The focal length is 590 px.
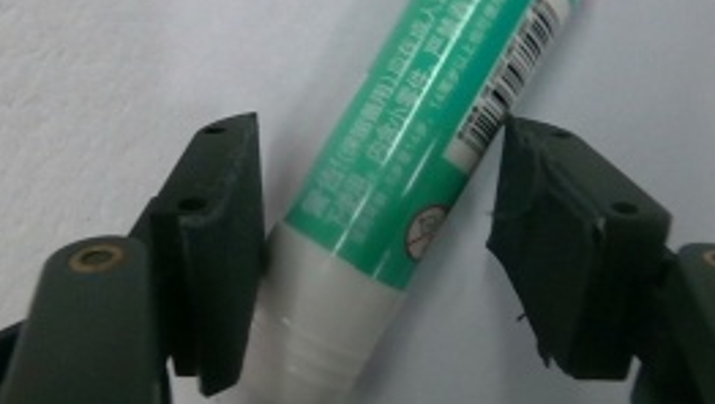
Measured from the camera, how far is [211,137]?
0.10 m

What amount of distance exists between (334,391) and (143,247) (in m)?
0.05

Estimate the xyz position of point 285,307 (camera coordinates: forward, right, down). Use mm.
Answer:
(100, -12, 18)

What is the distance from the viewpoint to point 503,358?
0.393ft

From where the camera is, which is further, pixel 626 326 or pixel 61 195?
pixel 61 195

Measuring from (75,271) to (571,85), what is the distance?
96 millimetres

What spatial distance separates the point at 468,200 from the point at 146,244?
6.6 centimetres

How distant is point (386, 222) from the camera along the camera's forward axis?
0.337ft

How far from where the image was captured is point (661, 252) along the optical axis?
0.252 feet

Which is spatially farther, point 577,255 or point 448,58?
point 448,58

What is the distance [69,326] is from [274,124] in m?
0.07

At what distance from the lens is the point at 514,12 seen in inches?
4.07

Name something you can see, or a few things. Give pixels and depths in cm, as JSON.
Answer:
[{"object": "tube", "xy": [429, 151], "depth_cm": 10.2}]

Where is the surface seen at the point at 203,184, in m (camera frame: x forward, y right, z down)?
(0.081, -0.021, -0.002)

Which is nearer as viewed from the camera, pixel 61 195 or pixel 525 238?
pixel 525 238

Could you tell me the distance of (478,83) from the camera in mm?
100

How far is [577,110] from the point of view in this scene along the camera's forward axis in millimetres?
119

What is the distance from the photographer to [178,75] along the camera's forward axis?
0.386 ft
